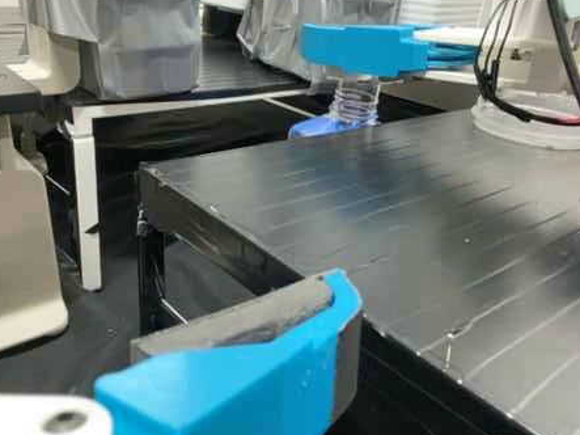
Does the gap between the lens and the bottle at (352,101) exceed 20 cm? (yes/no) yes
Does the gap between the lens and point (43,17) exceed 10 cm? (yes/no) yes
Does the gap between the lens and point (439,264) exceed 50 cm? (yes/no) no
Does the gap between the lens and point (388,236) exceed 49 cm? (yes/no) no
Does the gap between the lens and point (233,135) exceed 40 cm? (yes/no) yes
Does the gap between the lens and point (127,273) exceed 94 cm? (yes/no) no
Would point (232,60) be farther from the viewpoint than point (46,363)? (yes/no) yes
